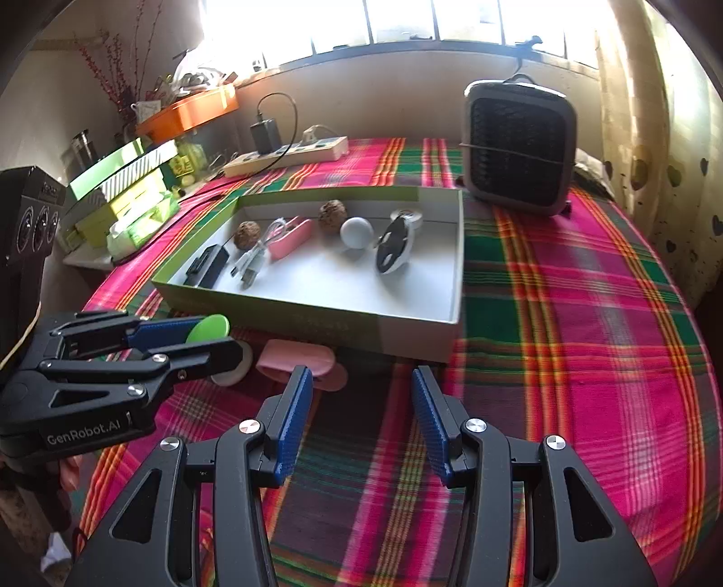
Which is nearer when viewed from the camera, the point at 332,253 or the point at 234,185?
the point at 332,253

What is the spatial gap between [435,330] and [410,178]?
0.255 m

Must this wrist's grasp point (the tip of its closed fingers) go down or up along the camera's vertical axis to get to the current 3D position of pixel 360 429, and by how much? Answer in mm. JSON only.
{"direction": "down", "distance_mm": 28}

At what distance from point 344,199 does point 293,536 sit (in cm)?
26.2

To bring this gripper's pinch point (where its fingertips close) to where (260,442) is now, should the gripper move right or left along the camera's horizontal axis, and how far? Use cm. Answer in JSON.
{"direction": "left", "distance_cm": 3.1}

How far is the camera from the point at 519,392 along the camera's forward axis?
0.418 ft

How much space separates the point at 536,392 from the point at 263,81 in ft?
2.580

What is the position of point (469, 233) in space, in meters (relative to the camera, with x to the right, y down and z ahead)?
(0.097, -0.062, 0.228)

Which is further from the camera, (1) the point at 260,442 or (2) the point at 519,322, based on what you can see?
(2) the point at 519,322

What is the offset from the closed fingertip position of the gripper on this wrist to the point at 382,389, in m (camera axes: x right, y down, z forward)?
(0.012, 0.010, 0.016)

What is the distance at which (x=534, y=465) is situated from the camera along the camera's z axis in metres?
0.060

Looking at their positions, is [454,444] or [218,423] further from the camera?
[218,423]

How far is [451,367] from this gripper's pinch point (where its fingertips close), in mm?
53

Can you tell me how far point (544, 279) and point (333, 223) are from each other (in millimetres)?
179

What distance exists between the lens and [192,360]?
11.4cm

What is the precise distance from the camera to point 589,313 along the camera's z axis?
0.150 metres

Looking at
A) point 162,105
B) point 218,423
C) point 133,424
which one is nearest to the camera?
point 133,424

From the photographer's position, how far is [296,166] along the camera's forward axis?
433 mm

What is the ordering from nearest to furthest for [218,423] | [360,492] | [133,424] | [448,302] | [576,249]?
[133,424]
[360,492]
[218,423]
[448,302]
[576,249]

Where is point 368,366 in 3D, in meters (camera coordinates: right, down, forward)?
(0.005, 0.036, 0.156)

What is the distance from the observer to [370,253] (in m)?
0.223

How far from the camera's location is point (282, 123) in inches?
22.48

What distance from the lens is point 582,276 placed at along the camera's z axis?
0.569 feet

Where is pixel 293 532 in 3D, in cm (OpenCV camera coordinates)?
(-3.1, 10.8, 9.6)

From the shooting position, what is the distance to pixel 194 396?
0.155 meters

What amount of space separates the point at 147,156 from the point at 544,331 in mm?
661

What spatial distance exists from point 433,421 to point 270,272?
18.7 cm
